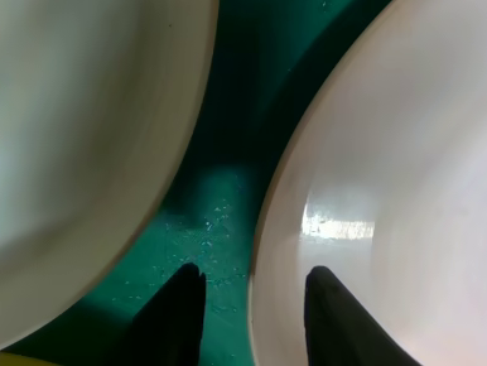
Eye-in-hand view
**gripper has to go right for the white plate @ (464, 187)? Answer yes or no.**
Yes

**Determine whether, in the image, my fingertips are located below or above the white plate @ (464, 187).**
Below

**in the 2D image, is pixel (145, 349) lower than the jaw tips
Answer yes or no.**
Yes

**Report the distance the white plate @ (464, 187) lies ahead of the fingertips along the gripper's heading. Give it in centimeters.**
2.1 cm

